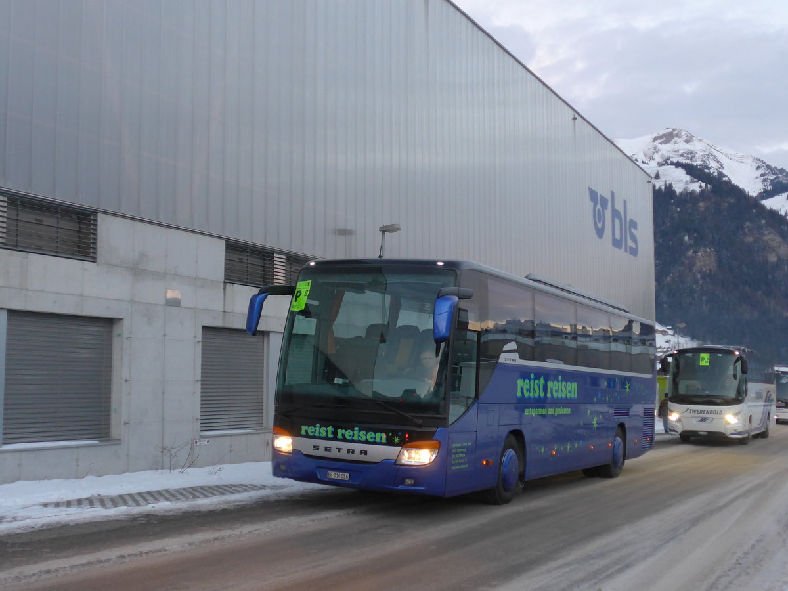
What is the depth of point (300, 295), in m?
9.617
